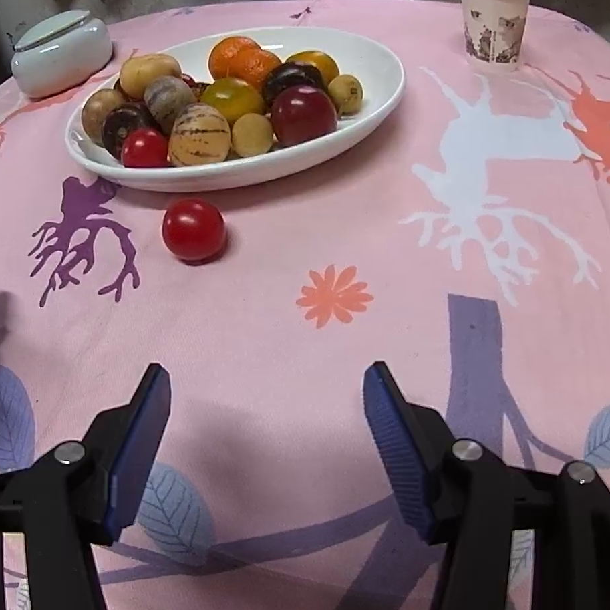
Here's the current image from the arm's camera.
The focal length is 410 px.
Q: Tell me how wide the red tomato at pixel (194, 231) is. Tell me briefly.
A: About 31 millimetres, judging by the image.
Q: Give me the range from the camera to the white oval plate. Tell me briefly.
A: 310 millimetres.
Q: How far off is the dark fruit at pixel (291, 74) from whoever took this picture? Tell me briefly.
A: Approximately 241 millimetres.
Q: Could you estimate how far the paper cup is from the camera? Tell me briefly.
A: 259 millimetres from the camera.
